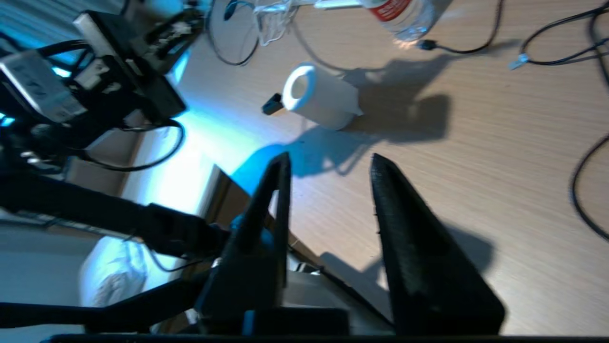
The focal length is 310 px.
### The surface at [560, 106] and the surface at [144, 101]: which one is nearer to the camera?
surface at [560, 106]

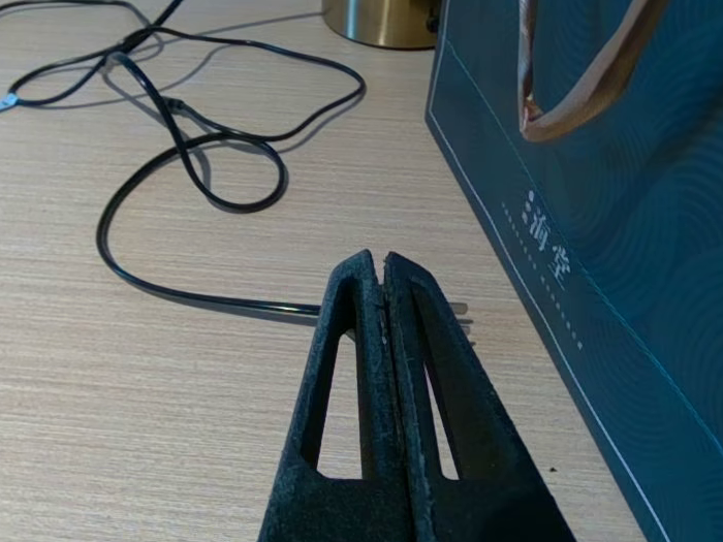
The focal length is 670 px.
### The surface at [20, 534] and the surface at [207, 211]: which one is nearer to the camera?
surface at [20, 534]

